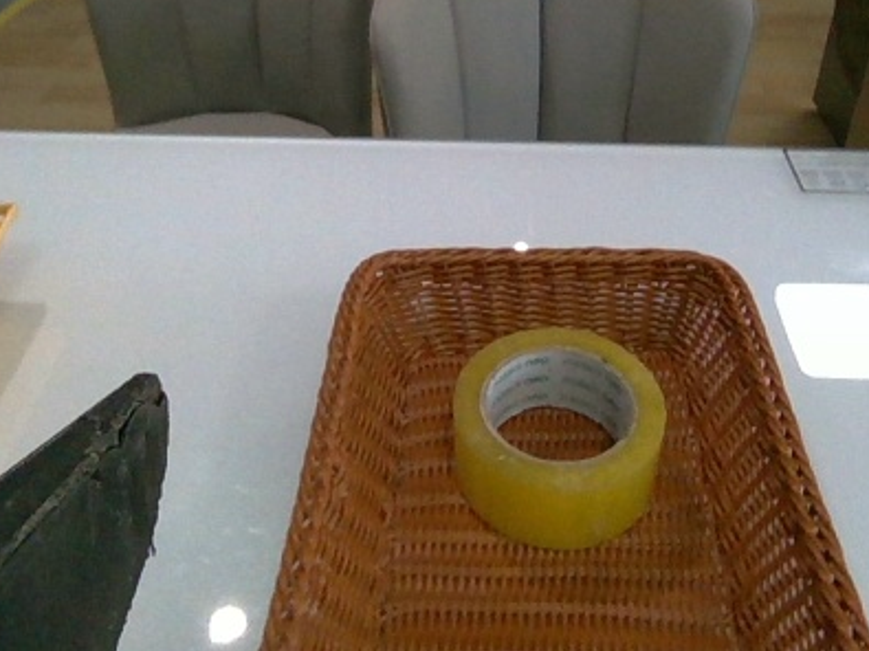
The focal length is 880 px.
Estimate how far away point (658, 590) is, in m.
0.43
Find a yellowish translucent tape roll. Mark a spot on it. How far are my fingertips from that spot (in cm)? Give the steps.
Where the fingertips would meet: pixel (526, 402), depth: about 10.0 cm
Yellowish translucent tape roll: pixel (537, 502), depth: about 42.7 cm
Ahead = object depth - fingertip depth = 42.7 - 10.0 = 32.7 cm
Right of the fingertips: about 3.1 cm
Down from the fingertips: about 12.3 cm
Distance = sqrt(ahead^2 + right^2 + down^2) = sqrt(32.7^2 + 3.1^2 + 12.3^2) = 35.1 cm
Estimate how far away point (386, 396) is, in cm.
51.8
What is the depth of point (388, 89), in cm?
104.7
